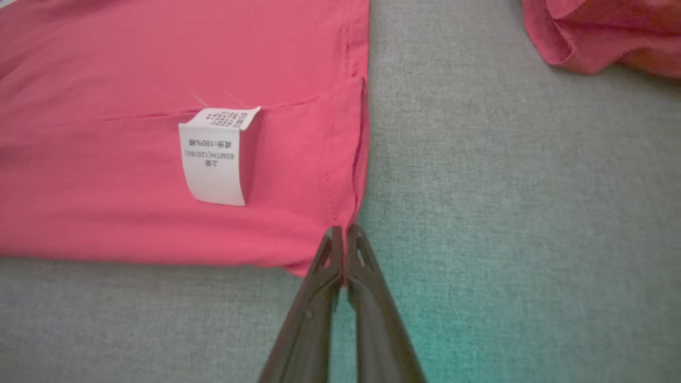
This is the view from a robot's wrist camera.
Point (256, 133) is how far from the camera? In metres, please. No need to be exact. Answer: 0.12
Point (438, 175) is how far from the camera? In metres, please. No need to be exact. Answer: 0.13
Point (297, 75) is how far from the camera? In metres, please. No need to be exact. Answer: 0.15
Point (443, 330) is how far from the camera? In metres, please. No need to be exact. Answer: 0.10
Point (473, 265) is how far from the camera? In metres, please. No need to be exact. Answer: 0.11
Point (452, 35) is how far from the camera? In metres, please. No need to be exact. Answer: 0.16
